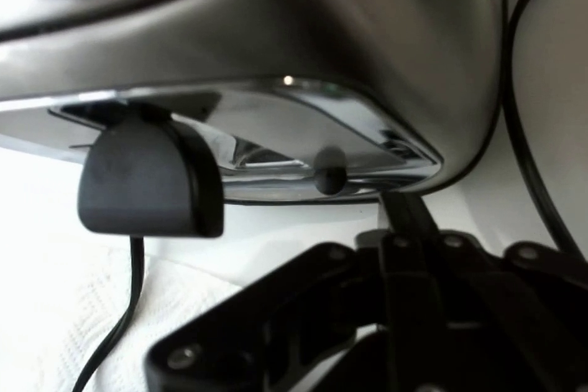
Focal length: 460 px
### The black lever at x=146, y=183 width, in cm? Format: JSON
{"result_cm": 3.5}

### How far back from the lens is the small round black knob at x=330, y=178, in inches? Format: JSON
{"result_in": 7.1}

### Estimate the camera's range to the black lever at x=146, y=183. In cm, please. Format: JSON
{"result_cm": 10.7}

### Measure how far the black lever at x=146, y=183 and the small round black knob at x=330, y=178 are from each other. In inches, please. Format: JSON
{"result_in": 3.4}

